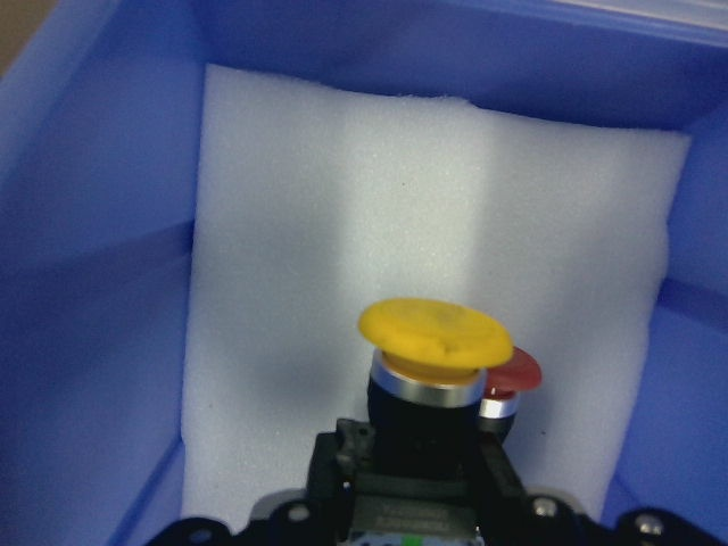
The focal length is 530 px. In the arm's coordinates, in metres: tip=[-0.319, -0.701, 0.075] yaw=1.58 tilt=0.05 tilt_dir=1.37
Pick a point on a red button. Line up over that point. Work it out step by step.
Red button: pixel (515, 374)
Spot straight below the gripper: (405, 463)
Gap right in the picture ≈ 0.039 m
Gap up in the picture ≈ 0.022 m
Picture right, in the arm's axes = (cos(yaw), sin(yaw)) = (cos(1.58), sin(1.58)) = (-0.009, 1.000)
Picture up, in the arm's axes = (-sin(yaw), cos(yaw)) = (-1.000, -0.009)
Move = gap right × picture right + gap up × picture up = 0.039 × (-0.009, 1.000) + 0.022 × (-1.000, -0.009) = (-0.022, 0.039) m
Goal = tip + move = (-0.319, -0.701) + (-0.022, 0.039) = (-0.341, -0.662) m
Length of the move = √((-0.022)² + 0.039²) = 0.045 m
Already lined up (within 0.02 m)? 0.045 ≥ 0.02, so no
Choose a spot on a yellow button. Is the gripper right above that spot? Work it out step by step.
Yellow button: pixel (435, 333)
Spot straight below the gripper: (405, 463)
Gap right in the picture ≈ 0.008 m
Gap up in the picture ≈ 0.043 m
Picture right, in the arm's axes = (cos(yaw), sin(yaw)) = (cos(1.58), sin(1.58)) = (-0.009, 1.000)
Picture up, in the arm's axes = (-sin(yaw), cos(yaw)) = (-1.000, -0.009)
Move = gap right × picture right + gap up × picture up = 0.008 × (-0.009, 1.000) + 0.043 × (-1.000, -0.009) = (-0.043, 0.008) m
Goal = tip + move = (-0.319, -0.701) + (-0.043, 0.008) = (-0.362, -0.693) m
Length of the move = √((-0.043)² + 0.008²) = 0.044 m
Lined up (within 0.02 m)? 0.044 ≥ 0.02, so no
